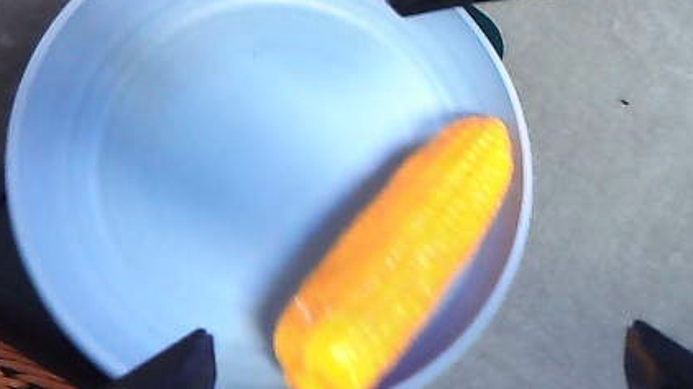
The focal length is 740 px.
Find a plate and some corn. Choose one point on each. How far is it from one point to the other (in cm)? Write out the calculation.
Plate: at (197, 150), depth ≈ 33.7 cm
Corn: at (396, 260), depth ≈ 30.6 cm
Gap across the image ≈ 10.2 cm
Depth gap = 33.7 - 30.6 = 3.1 cm
Straight-line distance = √(gap across the image² + depth gap²) = √(10.2² + 3.1²) = 10.7 cm
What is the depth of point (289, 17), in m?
0.368
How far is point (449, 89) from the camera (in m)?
0.379
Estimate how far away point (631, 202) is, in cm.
42.6
